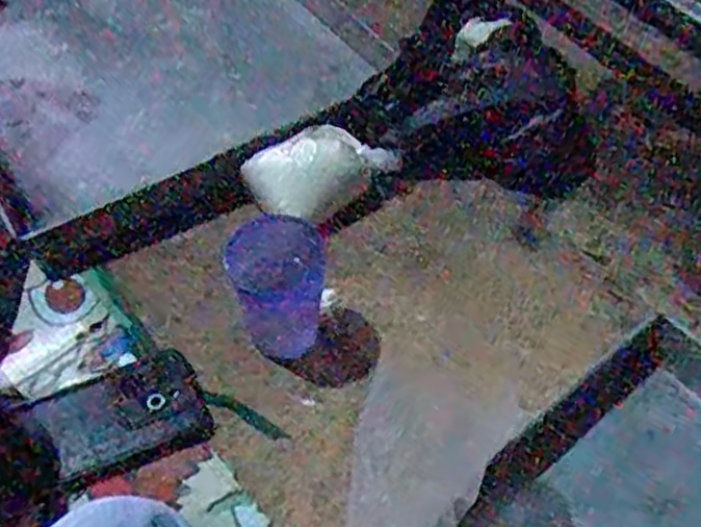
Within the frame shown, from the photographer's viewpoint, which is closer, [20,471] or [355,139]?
[20,471]

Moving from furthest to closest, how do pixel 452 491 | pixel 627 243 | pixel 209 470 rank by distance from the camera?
pixel 627 243, pixel 209 470, pixel 452 491

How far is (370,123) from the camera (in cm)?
71.6

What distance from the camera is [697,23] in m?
0.688

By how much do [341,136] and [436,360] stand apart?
235 millimetres

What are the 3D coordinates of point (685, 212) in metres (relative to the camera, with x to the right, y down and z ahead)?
(0.308, -0.046, 0.690)

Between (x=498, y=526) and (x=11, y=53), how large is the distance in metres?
0.563

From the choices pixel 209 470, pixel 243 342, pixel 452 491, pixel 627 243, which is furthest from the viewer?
pixel 627 243

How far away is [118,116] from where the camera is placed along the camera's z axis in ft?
2.568

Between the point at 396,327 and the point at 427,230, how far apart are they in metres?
0.108

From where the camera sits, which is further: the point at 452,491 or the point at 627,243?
the point at 627,243

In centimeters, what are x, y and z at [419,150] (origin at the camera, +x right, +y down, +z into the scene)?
(6.6, -10.7, 71.4)

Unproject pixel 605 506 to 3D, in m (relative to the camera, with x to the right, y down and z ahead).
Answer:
(0.185, 0.176, 0.545)

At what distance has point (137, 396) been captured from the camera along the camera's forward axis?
0.582 meters

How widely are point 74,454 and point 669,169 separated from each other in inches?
22.20

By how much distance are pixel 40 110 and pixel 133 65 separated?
106 mm

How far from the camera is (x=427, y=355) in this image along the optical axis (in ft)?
2.001

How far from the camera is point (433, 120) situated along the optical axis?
2.377 ft

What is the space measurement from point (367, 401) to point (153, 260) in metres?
0.230

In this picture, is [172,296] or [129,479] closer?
[129,479]

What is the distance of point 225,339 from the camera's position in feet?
2.036

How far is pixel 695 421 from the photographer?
597 millimetres

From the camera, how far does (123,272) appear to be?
2.150 ft
